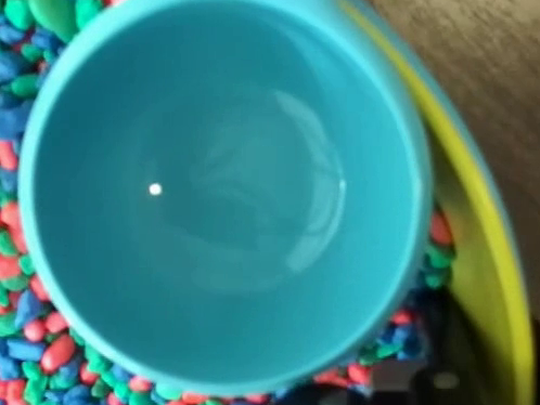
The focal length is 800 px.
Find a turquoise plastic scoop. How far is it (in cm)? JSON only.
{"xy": [226, 164], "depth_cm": 15.6}
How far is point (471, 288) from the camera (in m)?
0.150
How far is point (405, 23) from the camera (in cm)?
22.4
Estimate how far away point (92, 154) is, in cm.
14.4
